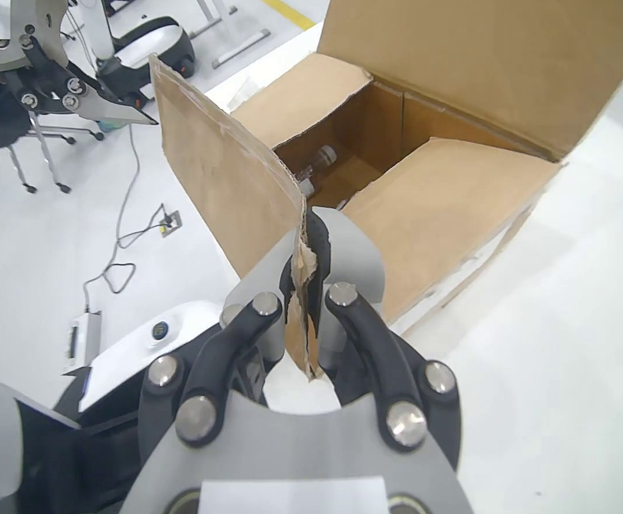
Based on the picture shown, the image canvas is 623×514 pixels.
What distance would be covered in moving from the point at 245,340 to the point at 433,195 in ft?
0.668

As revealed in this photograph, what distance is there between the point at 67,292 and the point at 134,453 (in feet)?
3.789

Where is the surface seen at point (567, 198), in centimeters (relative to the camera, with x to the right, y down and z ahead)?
(31.9, -7.1, 32.8)

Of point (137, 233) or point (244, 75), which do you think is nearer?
point (244, 75)

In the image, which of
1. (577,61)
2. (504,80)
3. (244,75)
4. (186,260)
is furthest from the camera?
(186,260)

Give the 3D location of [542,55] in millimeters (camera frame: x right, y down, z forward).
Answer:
(166, -143, 175)

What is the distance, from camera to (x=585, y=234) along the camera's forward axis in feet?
1.015

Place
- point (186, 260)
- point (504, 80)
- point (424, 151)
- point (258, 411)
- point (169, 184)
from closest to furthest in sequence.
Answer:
point (258, 411) → point (504, 80) → point (424, 151) → point (186, 260) → point (169, 184)

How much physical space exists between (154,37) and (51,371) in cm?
203.5

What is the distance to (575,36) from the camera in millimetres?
157

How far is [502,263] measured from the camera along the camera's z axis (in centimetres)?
32.9

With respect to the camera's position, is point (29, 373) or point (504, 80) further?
point (29, 373)

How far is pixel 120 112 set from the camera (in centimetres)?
18.1

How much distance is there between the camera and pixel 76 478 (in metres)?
0.540

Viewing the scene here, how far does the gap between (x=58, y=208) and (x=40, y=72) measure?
2.138m

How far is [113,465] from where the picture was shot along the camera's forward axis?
0.603m

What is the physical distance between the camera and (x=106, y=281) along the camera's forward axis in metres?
1.328

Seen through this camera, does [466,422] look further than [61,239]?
No

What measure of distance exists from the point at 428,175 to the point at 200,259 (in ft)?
3.783

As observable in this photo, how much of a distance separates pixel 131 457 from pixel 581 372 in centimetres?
83.6

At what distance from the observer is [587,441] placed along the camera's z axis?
0.250 meters

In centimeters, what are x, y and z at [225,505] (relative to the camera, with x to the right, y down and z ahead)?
(-1.6, 4.6, 5.3)

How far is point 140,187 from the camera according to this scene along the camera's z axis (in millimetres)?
1536
